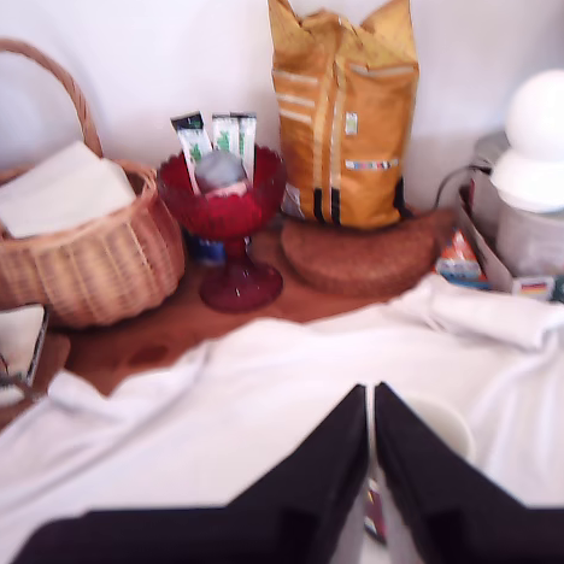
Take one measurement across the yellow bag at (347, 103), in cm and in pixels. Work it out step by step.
Real span ≈ 21.7 cm
Opposite edges: (342, 17), (355, 227)
Apparent span = √((355 - 342)² + (227 - 17)²) = 210 px
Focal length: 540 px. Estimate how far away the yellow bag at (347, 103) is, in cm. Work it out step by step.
Distance from the camera = focal length × real span / apparent span = 540 × 21.7 / 210 = 55.8 cm
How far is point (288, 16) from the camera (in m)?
0.53
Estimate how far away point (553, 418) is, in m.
0.46
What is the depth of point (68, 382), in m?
0.46
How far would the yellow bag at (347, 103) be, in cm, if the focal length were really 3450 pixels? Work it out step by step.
Distance from the camera = focal length × real span / apparent span = 3450 × 21.7 / 210 = 356.5 cm
